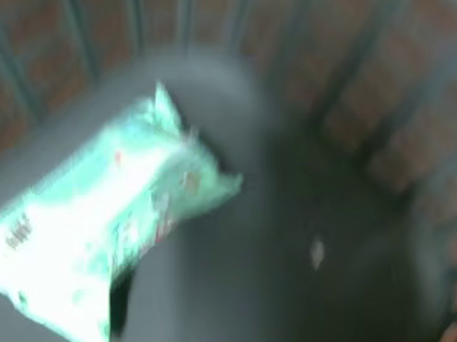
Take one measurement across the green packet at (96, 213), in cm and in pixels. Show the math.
Real span: about 12.6 cm
Opposite edges: (20, 312), (175, 112)
Apparent span = sqrt((175 - 20)^2 + (312 - 112)^2) = 253 px
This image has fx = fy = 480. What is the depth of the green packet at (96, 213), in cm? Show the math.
Depth = focal length * real span / apparent span = 480 * 12.6 / 253 = 23.9 cm
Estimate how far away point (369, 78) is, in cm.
23.5
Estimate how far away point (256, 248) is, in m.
0.265
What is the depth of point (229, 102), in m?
0.281
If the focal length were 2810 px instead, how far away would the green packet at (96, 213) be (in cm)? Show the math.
Depth = focal length * real span / apparent span = 2810 * 12.6 / 253 = 139.9 cm
